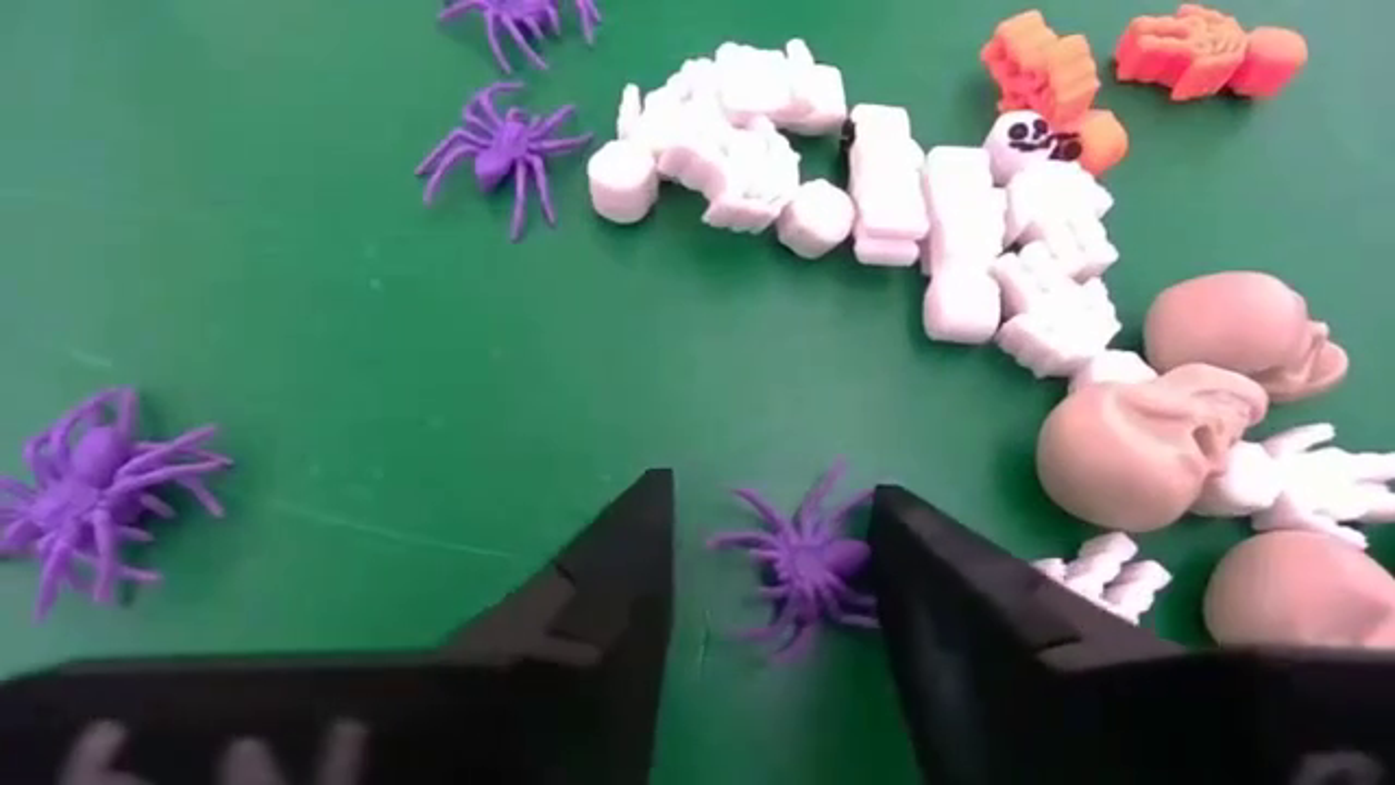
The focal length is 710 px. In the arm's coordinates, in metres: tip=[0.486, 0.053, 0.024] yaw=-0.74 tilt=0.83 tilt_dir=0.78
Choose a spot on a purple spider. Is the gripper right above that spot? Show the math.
Purple spider: at (803, 563)
Going straight down, the gripper lands at: (766, 519)
Offset right in the image ≈ 0.005 m
Offset up in the image ≈ -0.007 m
Image right, in the arm's axes = (cos(yaw), sin(yaw)) = (cos(-0.74), sin(-0.74)) = (0.738, -0.674)
Image up, in the arm's axes = (-sin(yaw), cos(yaw)) = (0.674, 0.738)
Move = offset right × image right + offset up × image up = 0.005 × (0.738, -0.674) + (-0.007) × (0.674, 0.738) = (-0.001, -0.009) m
Target = tip + move = (0.486, 0.053) + (-0.001, -0.009) = (0.485, 0.044) m
Distance to move = √((-0.001)² + (-0.009)²) = 0.009 m
Lined up (within 0.02 m)? 0.009 < 0.02, so yes
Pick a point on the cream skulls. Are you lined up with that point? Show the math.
Cream skulls: at (1145, 443)
Going straight down, the gripper lands at: (766, 519)
Offset right in the image ≈ 0.053 m
Offset up in the image ≈ 0.008 m
Image right, in the arm's axes = (cos(yaw), sin(yaw)) = (cos(-0.74), sin(-0.74)) = (0.738, -0.674)
Image up, in the arm's axes = (-sin(yaw), cos(yaw)) = (0.674, 0.738)
Move = offset right × image right + offset up × image up = 0.053 × (0.738, -0.674) + 0.008 × (0.674, 0.738) = (0.045, -0.030) m
Target = tip + move = (0.486, 0.053) + (0.045, -0.030) = (0.531, 0.023) m
Distance to move = √(0.045² + (-0.030)²) = 0.054 m
Lined up (within 0.02 m)? 0.054 ≥ 0.02, so no
